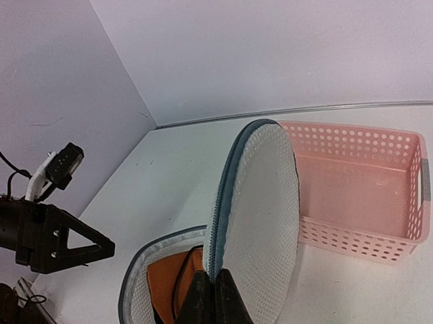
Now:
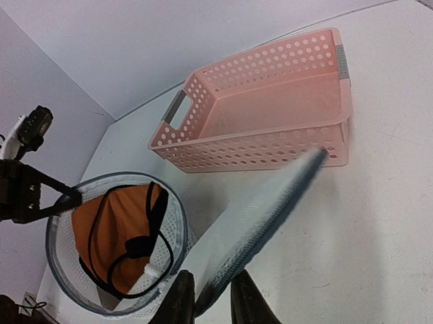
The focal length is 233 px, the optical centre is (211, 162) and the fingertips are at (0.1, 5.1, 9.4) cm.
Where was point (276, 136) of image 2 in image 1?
[361, 236]
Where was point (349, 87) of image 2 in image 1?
[430, 211]
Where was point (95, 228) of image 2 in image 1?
[178, 284]
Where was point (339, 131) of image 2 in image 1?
[412, 247]
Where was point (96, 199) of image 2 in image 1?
[179, 254]
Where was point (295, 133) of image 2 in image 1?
[378, 239]
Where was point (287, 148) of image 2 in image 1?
[364, 244]
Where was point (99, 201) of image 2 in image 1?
[183, 257]
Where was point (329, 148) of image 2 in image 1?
[395, 254]
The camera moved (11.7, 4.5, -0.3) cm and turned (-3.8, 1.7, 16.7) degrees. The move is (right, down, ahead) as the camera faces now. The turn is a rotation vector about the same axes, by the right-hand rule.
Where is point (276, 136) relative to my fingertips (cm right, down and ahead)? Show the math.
Same point in image 1: (361, 236)
Lens distortion: too large to triangulate
Estimated depth ≈ 23.5 cm
Right of the camera ≈ 6.7 cm
Down from the camera ≈ -2.8 cm
From the fingertips = (right, down, depth) − fingertips = (6.7, -2.8, 23.5) − (0.1, 5.1, 9.4) = (6.6, -7.9, 14.1) cm
Is that point where the fingertips would close? no
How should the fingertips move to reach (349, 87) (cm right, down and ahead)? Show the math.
Same point in image 1: (430, 211)
Lens distortion: too large to triangulate
Estimated depth ≈ 19.6 cm
Right of the camera ≈ 13.7 cm
Down from the camera ≈ -7.5 cm
From the fingertips = (right, down, depth) − fingertips = (13.7, -7.5, 19.6) − (0.1, 5.1, 9.4) = (13.6, -12.6, 10.2) cm
Is that point where the fingertips would close? no
